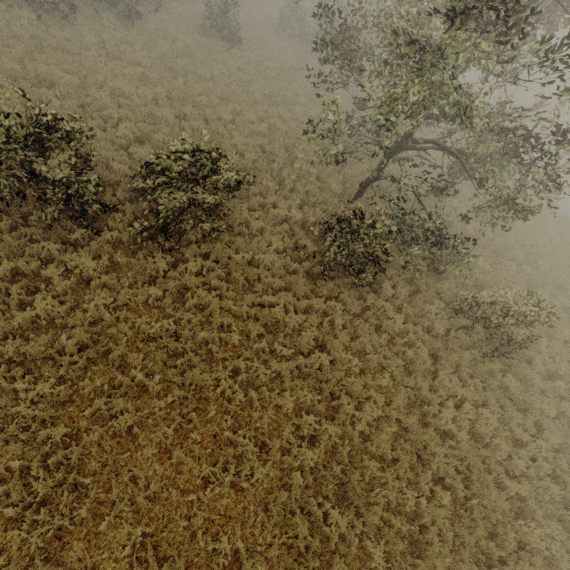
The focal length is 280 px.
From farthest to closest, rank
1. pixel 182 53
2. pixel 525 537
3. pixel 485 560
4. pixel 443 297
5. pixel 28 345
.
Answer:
pixel 182 53, pixel 443 297, pixel 525 537, pixel 485 560, pixel 28 345

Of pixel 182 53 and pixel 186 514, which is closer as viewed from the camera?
pixel 186 514

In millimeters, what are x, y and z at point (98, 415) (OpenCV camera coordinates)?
(-3626, 2536, 5539)

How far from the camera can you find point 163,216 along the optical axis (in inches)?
268

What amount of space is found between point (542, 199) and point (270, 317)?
7908mm

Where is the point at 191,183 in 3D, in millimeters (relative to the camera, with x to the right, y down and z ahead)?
(-2346, -2548, 7184)

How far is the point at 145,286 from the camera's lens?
24.3ft

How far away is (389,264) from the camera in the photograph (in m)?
10.9

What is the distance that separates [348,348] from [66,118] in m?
8.70

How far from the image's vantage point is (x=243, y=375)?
266 inches

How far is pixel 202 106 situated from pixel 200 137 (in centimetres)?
301

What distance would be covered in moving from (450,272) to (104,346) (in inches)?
500

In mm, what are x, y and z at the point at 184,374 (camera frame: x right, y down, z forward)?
(-2111, 1886, 6004)

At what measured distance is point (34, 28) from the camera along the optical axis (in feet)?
39.5

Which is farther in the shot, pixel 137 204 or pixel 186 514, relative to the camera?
pixel 137 204

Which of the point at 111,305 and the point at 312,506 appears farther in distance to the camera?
the point at 111,305

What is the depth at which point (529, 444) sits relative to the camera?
8453 millimetres

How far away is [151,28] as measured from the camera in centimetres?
1705

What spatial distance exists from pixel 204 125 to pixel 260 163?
3164 mm

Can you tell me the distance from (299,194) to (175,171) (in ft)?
18.8

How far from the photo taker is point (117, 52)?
13562 mm

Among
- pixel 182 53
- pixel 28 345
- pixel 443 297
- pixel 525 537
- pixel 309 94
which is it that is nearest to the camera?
pixel 28 345

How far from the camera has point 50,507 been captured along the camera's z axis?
15.1 ft
